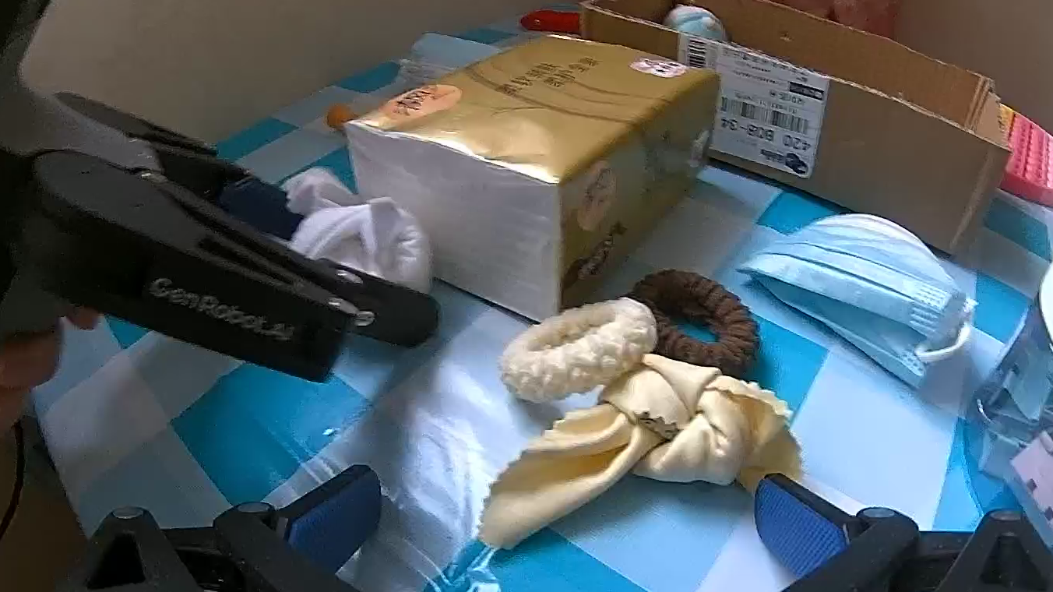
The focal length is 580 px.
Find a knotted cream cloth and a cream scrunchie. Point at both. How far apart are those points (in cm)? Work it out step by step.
Knotted cream cloth: at (670, 420), depth ≈ 14.9 cm
Cream scrunchie: at (579, 350), depth ≈ 15.7 cm
Offset across the image ≈ 3.0 cm
Depth offset = 15.7 − 14.9 = 0.8 cm
Distance = √(offset across the image² + depth offset²) = √(3.0² + 0.8²) = 3.1 cm
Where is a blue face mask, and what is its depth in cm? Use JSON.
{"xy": [869, 280], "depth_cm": 18.0}
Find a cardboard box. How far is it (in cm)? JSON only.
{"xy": [830, 111], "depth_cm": 23.5}
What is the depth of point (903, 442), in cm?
17.0
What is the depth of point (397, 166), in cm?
19.1
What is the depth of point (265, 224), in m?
0.199
